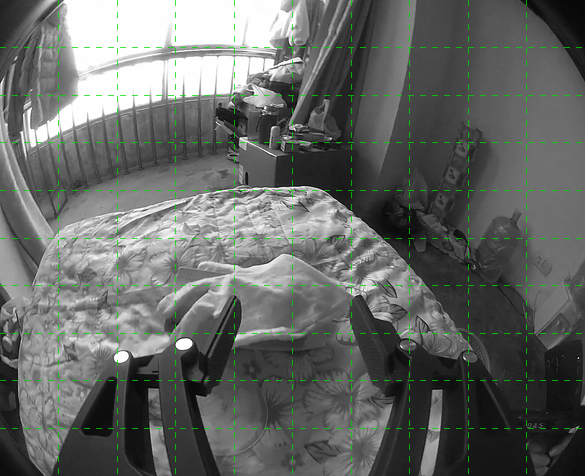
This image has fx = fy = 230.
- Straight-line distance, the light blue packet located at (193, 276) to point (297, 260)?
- 107 mm.
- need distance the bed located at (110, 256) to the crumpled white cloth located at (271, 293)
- 242 mm.
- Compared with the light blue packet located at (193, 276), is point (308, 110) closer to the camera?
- No.
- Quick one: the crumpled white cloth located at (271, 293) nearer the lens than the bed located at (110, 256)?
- Yes.
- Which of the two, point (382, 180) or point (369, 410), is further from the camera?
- Point (382, 180).
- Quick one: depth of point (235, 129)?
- 1281 mm.
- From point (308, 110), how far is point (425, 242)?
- 1043 mm.
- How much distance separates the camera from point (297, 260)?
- 226 mm.
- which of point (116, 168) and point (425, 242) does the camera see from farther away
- Point (116, 168).
